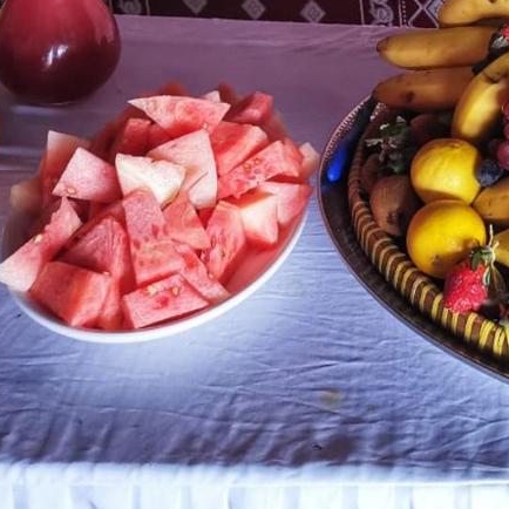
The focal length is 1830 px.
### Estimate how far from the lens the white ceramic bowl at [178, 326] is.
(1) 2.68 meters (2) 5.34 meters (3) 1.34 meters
3

